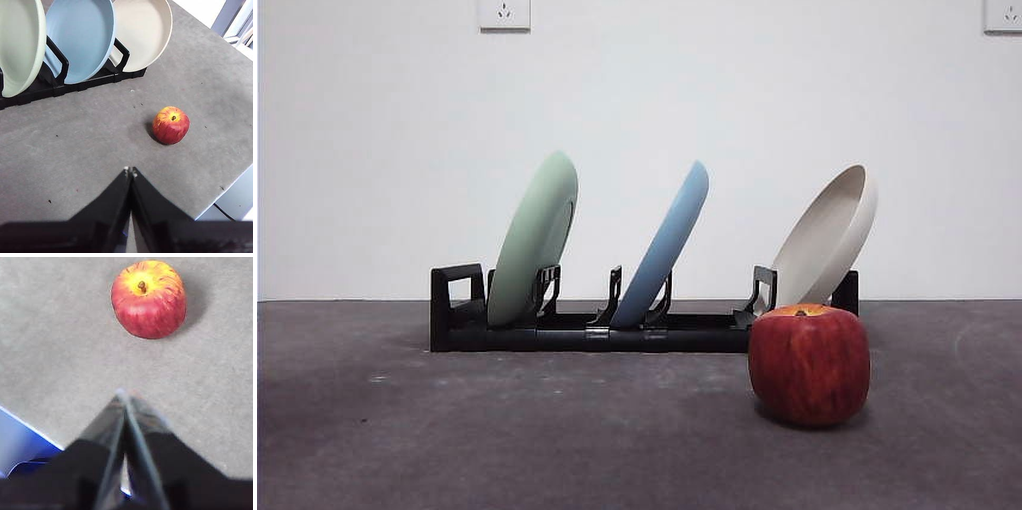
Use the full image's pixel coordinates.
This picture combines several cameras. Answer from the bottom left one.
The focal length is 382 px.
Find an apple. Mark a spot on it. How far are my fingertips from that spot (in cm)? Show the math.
Where the fingertips would meet: at (126, 403), depth: about 13.4 cm
Apple: at (149, 299), depth: about 33.7 cm
Ahead = object depth - fingertip depth = 33.7 - 13.4 = 20.3 cm
Right of the fingertips: about 2.1 cm
Down from the fingertips: about -5.2 cm
Total distance = sqrt(ahead^2 + right^2 + down^2) = sqrt(20.3^2 + 2.1^2 + (-5.2)^2) = 21.1 cm
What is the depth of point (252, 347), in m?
0.365
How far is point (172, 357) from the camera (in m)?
0.379
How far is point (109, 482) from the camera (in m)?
0.093
